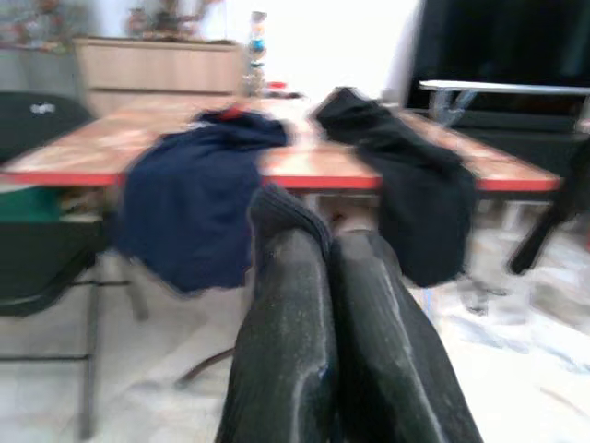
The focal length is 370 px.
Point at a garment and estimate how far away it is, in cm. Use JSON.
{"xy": [187, 194], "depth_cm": 52.4}
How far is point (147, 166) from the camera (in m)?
0.55
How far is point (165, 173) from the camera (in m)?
0.53
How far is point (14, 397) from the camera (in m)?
0.97
